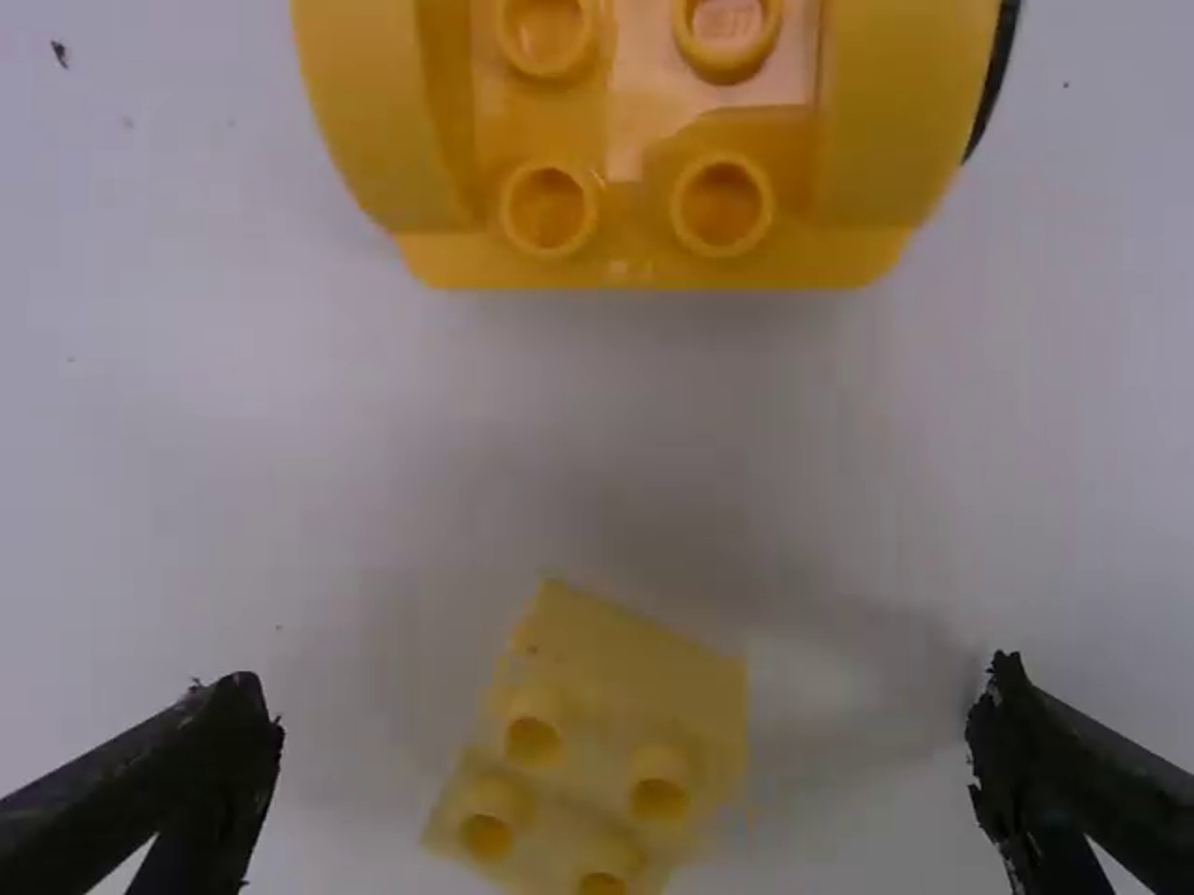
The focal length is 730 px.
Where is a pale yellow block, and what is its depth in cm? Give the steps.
Pixel: (603, 748)
Endpoints: (482, 712), (714, 815)
Size in pixels = sqrt((714 - 482)^2 + (815 - 712)^2) = 254 px
Actual size: about 3.1 cm
Depth = focal length * actual size / size in pixels = 730 * 3.1 / 254 = 8.9 cm
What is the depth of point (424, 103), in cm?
6.0
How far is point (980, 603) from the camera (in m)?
0.097
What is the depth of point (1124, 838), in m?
0.067
